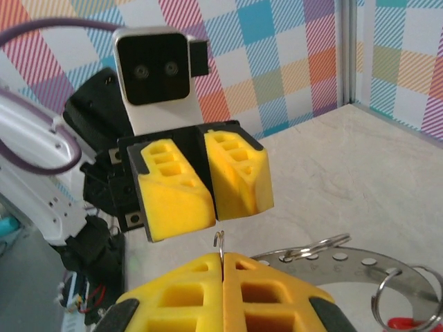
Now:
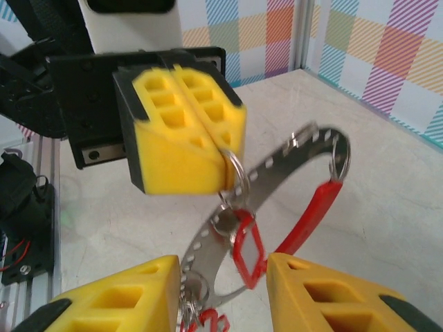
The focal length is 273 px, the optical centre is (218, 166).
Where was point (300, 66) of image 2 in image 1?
[350, 100]
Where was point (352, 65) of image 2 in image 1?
[405, 96]
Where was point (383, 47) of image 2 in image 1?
[436, 77]
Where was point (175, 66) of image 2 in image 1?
moved
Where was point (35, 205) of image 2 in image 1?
[110, 254]
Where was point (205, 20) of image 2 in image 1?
[249, 74]
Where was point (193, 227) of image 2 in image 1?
hidden
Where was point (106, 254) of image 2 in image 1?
hidden
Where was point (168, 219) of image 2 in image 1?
hidden
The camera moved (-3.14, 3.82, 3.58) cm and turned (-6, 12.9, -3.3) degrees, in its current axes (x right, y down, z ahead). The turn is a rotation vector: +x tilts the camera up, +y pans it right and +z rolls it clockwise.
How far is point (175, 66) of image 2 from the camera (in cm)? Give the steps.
Match in image 1: it moved, so can't triangulate
Estimated depth ≈ 13.4 cm
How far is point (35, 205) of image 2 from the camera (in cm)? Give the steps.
Match in image 1: (110, 254)
Lens distortion: small
Without the rotation = (110, 254) rotated by (6, -12.9, 3.3) degrees = (30, 224)
Shift in y = 224 − 205 = 19 px
Pixels from centre = 224 − 166 = 58 px
Depth = (focal length × move down − pixels from centre × move ahead) / shift = (273 × 3.82 − 58 × 3.58) / 19 = (1042.86 − 207.64) / 19 = 835.22 / 19 = 44.0 cm
